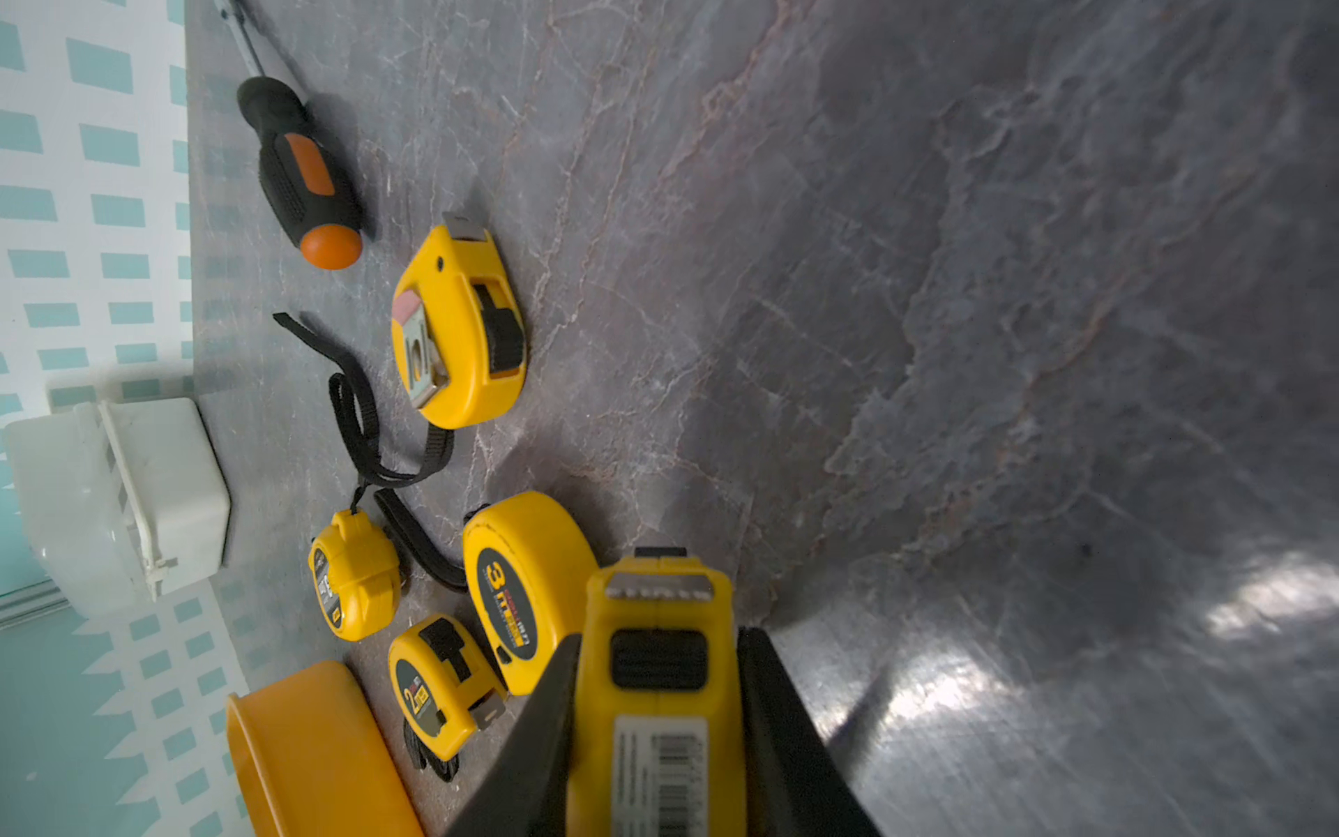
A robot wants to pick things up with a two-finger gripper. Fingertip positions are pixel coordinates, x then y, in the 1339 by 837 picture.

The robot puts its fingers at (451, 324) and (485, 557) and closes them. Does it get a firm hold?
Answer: No

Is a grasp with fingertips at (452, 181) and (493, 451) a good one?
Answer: Yes

